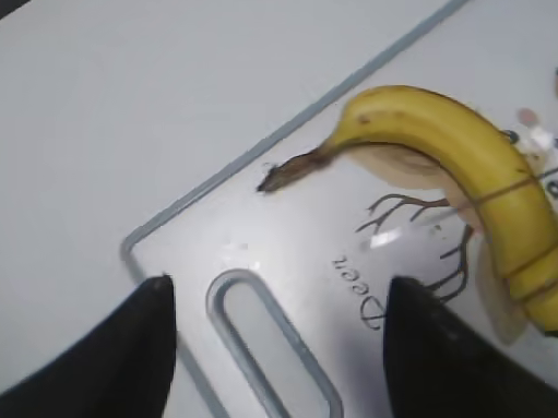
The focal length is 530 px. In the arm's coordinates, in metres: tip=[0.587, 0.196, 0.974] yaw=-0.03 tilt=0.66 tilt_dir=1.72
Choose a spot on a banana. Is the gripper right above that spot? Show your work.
Banana: pixel (541, 270)
Spot straight below the gripper: (318, 328)
Offset right in the image ≈ 0.112 m
Offset up in the image ≈ 0.029 m
Image right, in the arm's axes = (cos(yaw), sin(yaw)) = (cos(-0.03), sin(-0.03)) = (1.000, -0.030)
Image up, in the arm's axes = (-sin(yaw), cos(yaw)) = (0.030, 1.000)
Move = offset right × image right + offset up × image up = 0.112 × (1.000, -0.030) + 0.029 × (0.030, 1.000) = (0.113, 0.026) m
New position = tip + move = (0.587, 0.196) + (0.113, 0.026) = (0.700, 0.222) m
Distance to move = √(0.113² + 0.026²) = 0.116 m
Lined up (within 0.02 m)? 0.116 ≥ 0.02, so no
